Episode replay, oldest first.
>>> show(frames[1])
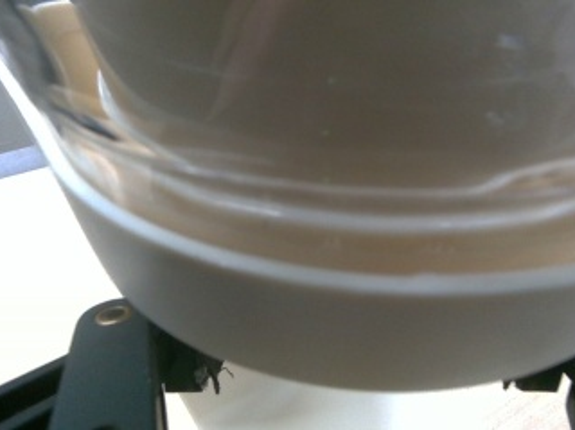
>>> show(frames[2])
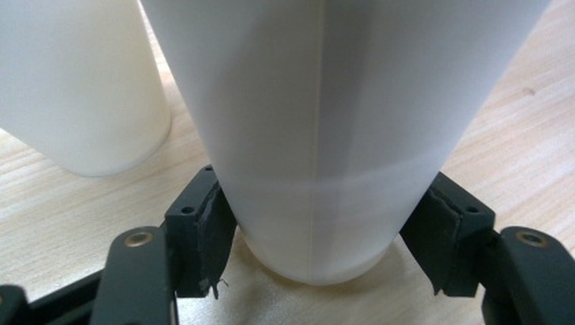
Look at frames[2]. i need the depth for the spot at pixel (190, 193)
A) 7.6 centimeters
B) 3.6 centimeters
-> A
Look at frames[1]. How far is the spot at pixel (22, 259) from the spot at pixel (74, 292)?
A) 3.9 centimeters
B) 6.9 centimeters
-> B
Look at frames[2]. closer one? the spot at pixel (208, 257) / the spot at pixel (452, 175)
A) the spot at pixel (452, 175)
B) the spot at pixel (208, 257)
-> B
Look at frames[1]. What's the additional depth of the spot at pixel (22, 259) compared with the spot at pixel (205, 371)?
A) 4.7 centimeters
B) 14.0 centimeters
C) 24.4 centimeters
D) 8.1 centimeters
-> C
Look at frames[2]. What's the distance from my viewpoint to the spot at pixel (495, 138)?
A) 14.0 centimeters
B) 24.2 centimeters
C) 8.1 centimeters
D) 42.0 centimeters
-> A
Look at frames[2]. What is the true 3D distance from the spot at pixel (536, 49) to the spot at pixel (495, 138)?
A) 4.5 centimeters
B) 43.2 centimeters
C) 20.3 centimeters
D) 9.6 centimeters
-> D
